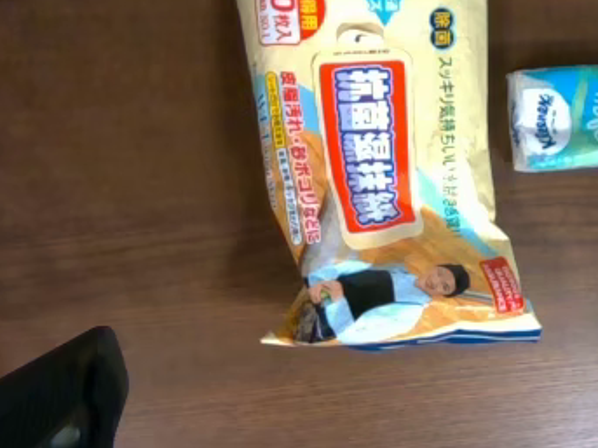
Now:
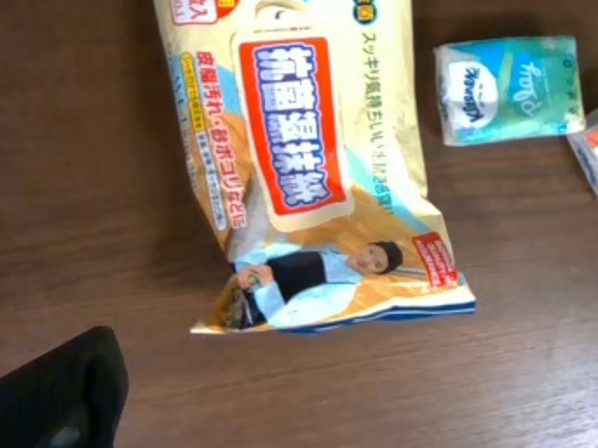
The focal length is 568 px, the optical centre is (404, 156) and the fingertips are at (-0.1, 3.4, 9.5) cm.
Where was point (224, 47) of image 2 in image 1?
[305, 68]
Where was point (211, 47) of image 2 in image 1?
[294, 68]
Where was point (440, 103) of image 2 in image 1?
[512, 129]
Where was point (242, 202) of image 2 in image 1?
[317, 218]
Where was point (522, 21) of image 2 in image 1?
[597, 49]
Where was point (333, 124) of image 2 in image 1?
[406, 146]
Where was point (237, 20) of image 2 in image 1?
[319, 41]
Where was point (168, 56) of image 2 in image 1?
[253, 75]
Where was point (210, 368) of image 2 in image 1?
[276, 379]
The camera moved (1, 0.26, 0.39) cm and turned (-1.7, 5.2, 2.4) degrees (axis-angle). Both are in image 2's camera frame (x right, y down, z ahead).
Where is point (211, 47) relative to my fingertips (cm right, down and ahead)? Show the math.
Match in image 1: (294, 68)
Lens distortion: small
With the camera's turn undone = (294, 68) rotated by (1.7, -5.2, -2.4) degrees = (235, 54)
Shift in x = 235 − 211 = 24 px
Pixels from centre = 235 − 404 = -169 px
Depth = (focal length × move right − pixels from centre × move ahead) ÷ shift = (568 × 1 − (-169) × 0.39) ÷ 24 = (568 − (-65.91)) ÷ 24 = 633.91 ÷ 24 = 26.4 cm
Right of the camera = (x − centre x) × depth ÷ focal length = (211 − 404) × 26.4 ÷ 568 = -9.0 cm
Down from the camera = (y − centre y) × depth ÷ focal length = (47 − 156) × 26.4 ÷ 568 = -5.1 cm
From the fingertips = (right, down, depth) − fingertips = (-9.0, -5.1, 26.4) − (-0.1, 3.4, 9.5) = (-8.9, -8.5, 16.9) cm
Would closing now pinch that exact spot? no
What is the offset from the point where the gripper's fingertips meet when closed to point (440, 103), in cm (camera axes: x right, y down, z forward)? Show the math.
Match in image 1: (512, 129)
Lens distortion: small
With the camera's turn undone = (512, 129) rotated by (1.7, -5.2, -2.4) degrees = (458, 109)
Shift in x = 458 − 440 = 18 px
Pixels from centre = 458 − 404 = 54 px
Depth = (focal length × move right − pixels from centre × move ahead) ÷ shift = (568 × 1 − 54 × 0.39) ÷ 18 = (568 − 21.06) ÷ 18 = 546.94 ÷ 18 = 30.4 cm
Right of the camera = (x − centre x) × depth ÷ focal length = (440 − 404) × 30.4 ÷ 568 = 1.9 cm
Down from the camera = (y − centre y) × depth ÷ focal length = (103 − 156) × 30.4 ÷ 568 = -2.8 cm
From the fingertips = (right, down, depth) − fingertips = (1.9, -2.8, 30.4) − (-0.1, 3.4, 9.5) = (2.0, -6.2, 20.9) cm
Would closing now pinch that exact spot? no
